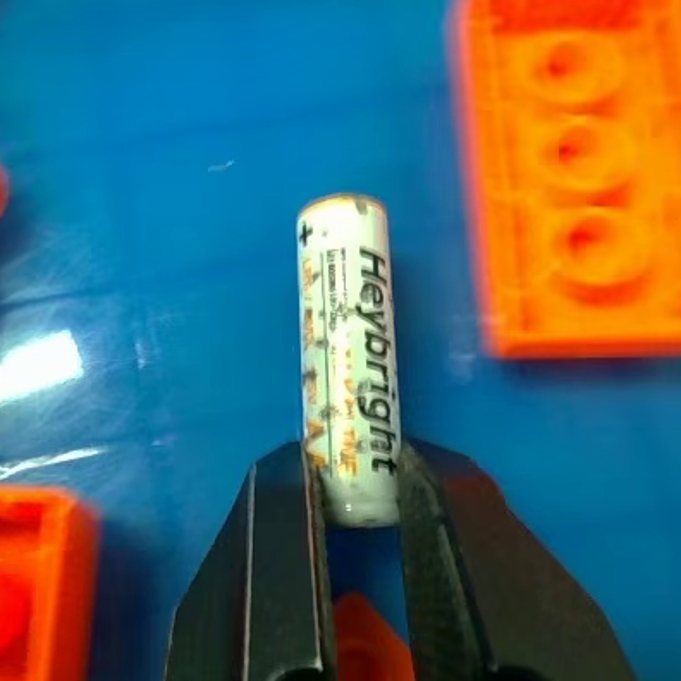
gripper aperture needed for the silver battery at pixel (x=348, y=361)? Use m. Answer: 0.014
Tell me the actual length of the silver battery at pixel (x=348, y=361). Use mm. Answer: 50
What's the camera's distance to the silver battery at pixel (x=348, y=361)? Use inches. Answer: 3.9
